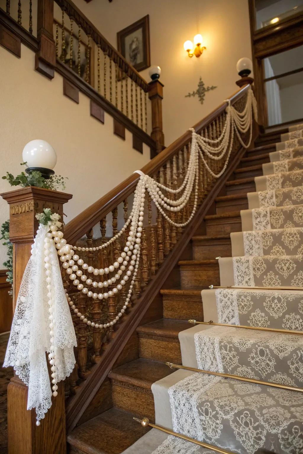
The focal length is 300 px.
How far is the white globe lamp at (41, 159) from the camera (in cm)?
124.4
